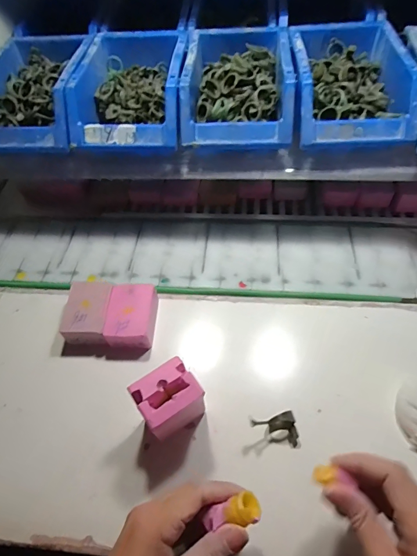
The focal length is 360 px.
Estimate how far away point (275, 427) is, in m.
0.334
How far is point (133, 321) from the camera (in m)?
0.402
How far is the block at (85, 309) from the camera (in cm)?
42.2
